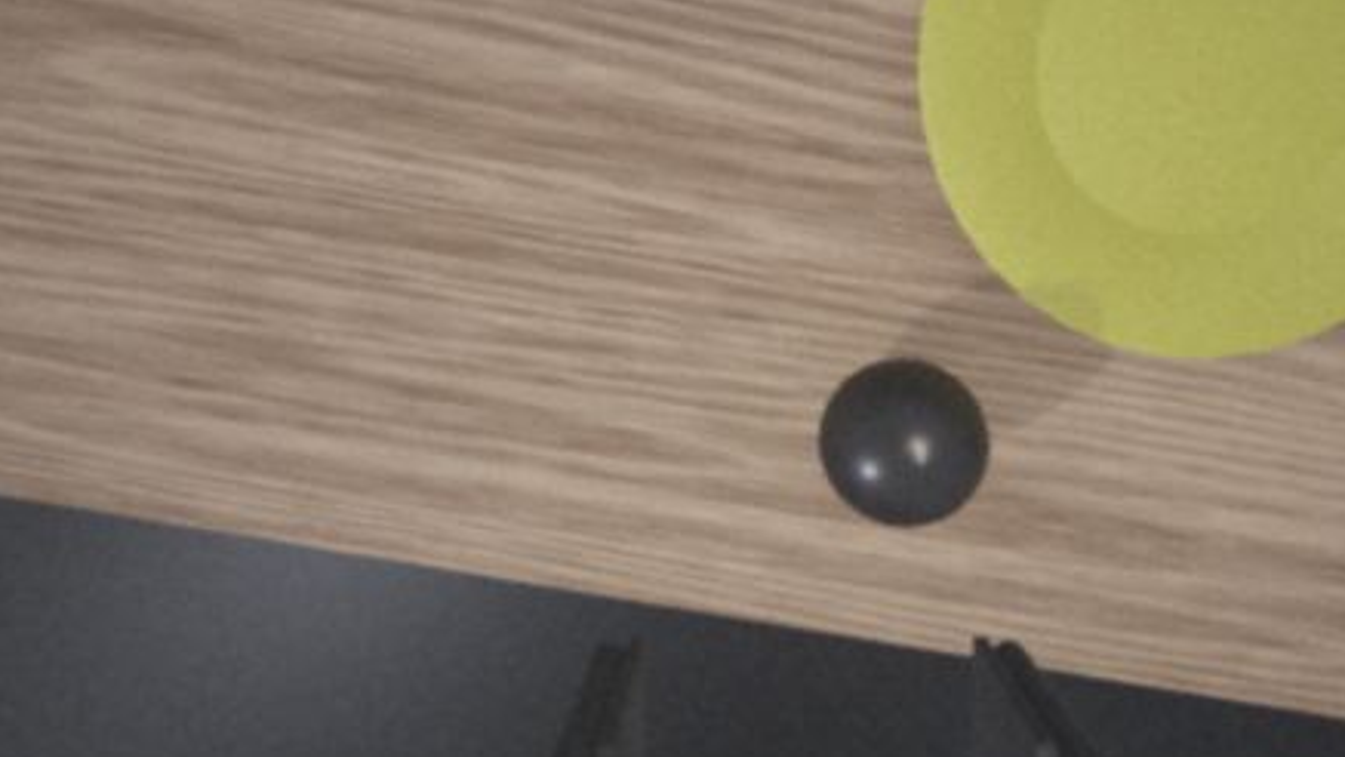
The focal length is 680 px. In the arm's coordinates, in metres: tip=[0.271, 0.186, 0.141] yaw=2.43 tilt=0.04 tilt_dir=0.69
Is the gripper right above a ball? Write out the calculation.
Ball: at (903, 441)
Where the gripper would land: (770, 402)
Offset right in the picture ≈ 0.045 m
Offset up in the picture ≈ 0.002 m
Picture right, in the arm's axes = (cos(yaw), sin(yaw)) = (cos(2.43), sin(2.43)) = (-0.757, 0.653)
Picture up, in the arm's axes = (-sin(yaw), cos(yaw)) = (-0.653, -0.757)
Move = offset right × picture right + offset up × picture up = 0.045 × (-0.757, 0.653) + 0.002 × (-0.653, -0.757) = (-0.035, 0.028) m
New position = tip + move = (0.271, 0.186) + (-0.035, 0.028) = (0.236, 0.214) m
Length of the move = √((-0.035)² + 0.028²) = 0.045 m
Lined up (within 0.02 m)? 0.045 ≥ 0.02, so no
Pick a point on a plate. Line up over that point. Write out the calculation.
Plate: at (1226, 38)
Where the gripper would land: (770, 402)
Offset right in the picture ≈ 0.185 m
Offset up in the picture ≈ 0.154 m
Picture right, in the arm's axes = (cos(yaw), sin(yaw)) = (cos(2.43), sin(2.43)) = (-0.757, 0.653)
Picture up, in the arm's axes = (-sin(yaw), cos(yaw)) = (-0.653, -0.757)
Move = offset right × picture right + offset up × picture up = 0.185 × (-0.757, 0.653) + 0.154 × (-0.653, -0.757) = (-0.241, 0.004) m
New position = tip + move = (0.271, 0.186) + (-0.241, 0.004) = (0.030, 0.190) m
Length of the move = √((-0.241)² + 0.004²) = 0.241 m
Lined up already (within 0.02 m)? 0.241 ≥ 0.02, so no
